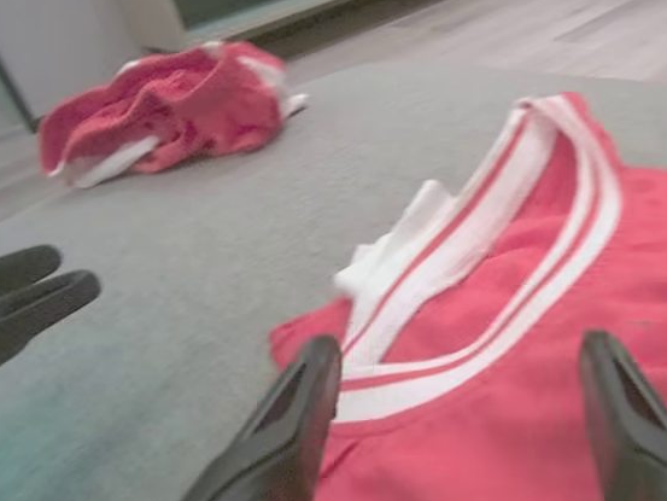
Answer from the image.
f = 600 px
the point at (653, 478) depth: 7 cm
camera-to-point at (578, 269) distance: 17 cm
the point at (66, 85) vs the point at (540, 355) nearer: the point at (540, 355)
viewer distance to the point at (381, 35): 218 cm
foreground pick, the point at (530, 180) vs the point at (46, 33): the point at (530, 180)
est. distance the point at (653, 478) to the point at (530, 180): 18 cm
